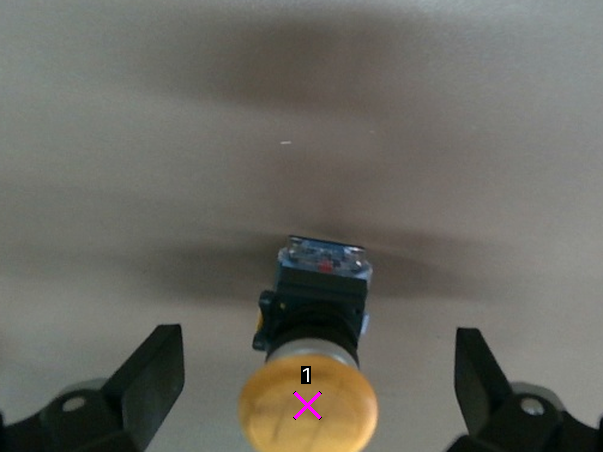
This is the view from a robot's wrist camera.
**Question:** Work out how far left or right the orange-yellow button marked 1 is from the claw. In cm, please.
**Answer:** left 0.2 cm

